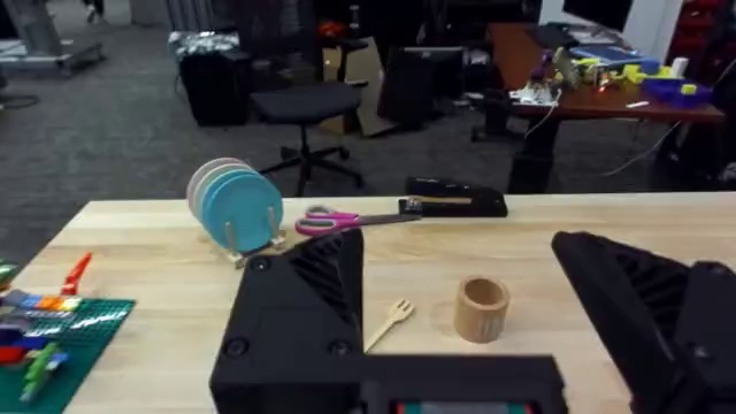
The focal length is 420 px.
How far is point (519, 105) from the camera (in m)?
1.448
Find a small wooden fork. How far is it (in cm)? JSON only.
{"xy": [403, 309], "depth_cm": 54.0}
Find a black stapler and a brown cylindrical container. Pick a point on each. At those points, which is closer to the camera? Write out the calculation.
Black stapler: at (441, 197), depth ~ 70.0 cm
Brown cylindrical container: at (489, 306), depth ~ 47.0 cm
Compare the depths: 47.0 < 70.0
Answer: brown cylindrical container
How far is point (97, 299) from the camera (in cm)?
55.5
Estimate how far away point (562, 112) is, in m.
1.442
